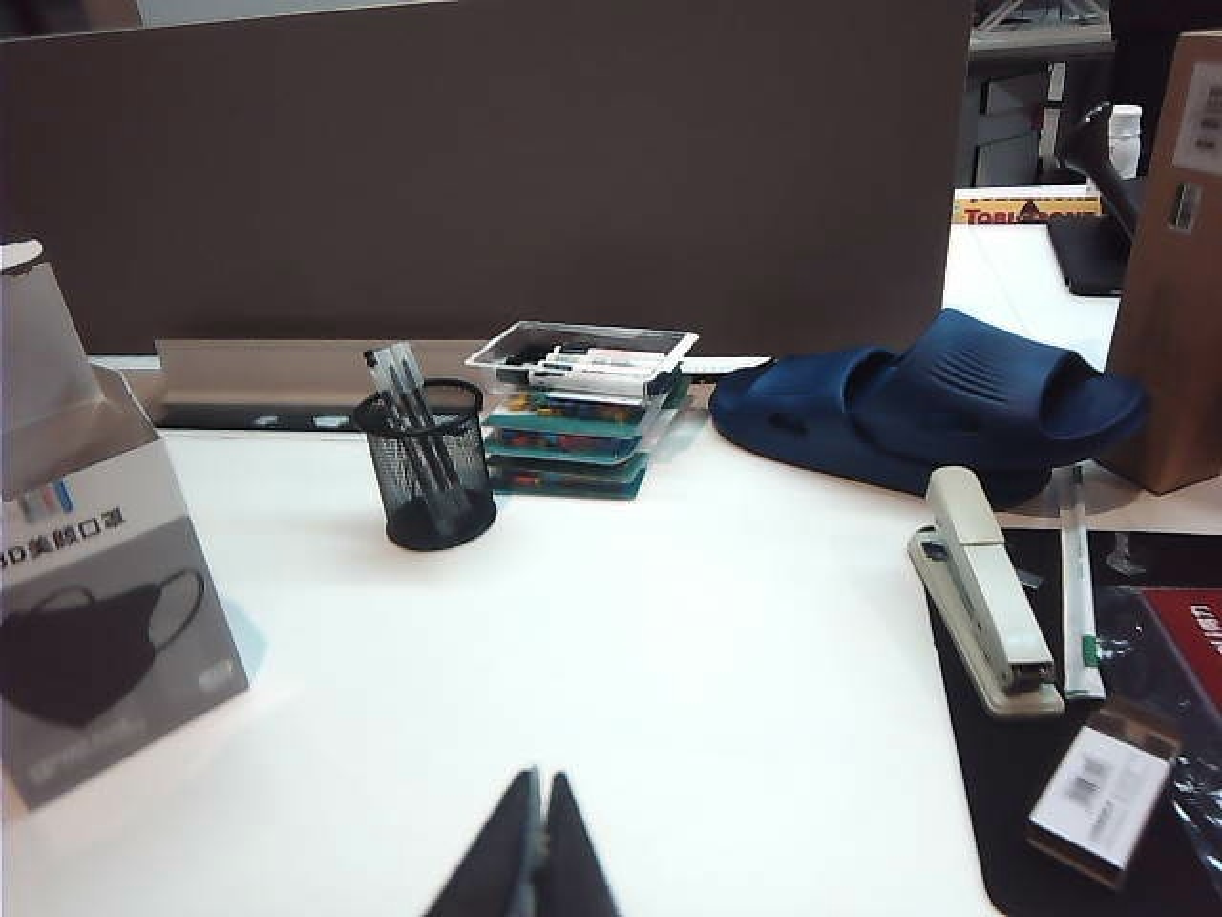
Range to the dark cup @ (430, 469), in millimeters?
607 millimeters
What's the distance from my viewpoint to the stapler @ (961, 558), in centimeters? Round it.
50 centimeters
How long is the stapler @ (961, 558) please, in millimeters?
149 millimeters
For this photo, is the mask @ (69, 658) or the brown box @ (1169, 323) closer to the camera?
the mask
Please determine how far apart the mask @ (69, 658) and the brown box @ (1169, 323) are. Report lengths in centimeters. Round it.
69 centimeters
